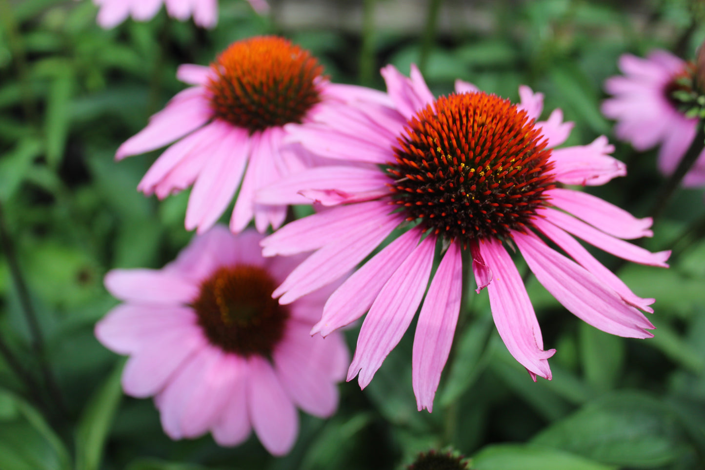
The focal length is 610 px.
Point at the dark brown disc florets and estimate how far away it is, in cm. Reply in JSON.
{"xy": [471, 167], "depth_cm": 13.7}
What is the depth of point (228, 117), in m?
0.169
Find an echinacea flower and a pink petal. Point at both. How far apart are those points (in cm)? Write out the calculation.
Echinacea flower: at (464, 210), depth ≈ 13.5 cm
Pink petal: at (437, 327), depth ≈ 12.4 cm
Difference in the image plane ≈ 2.5 cm
Depth difference = 13.5 − 12.4 = 1.1 cm
Distance = √(difference in the image plane² + depth difference²) = √(2.5² + 1.1²) = 2.7 cm
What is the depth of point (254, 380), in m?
0.174
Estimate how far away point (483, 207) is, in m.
0.135
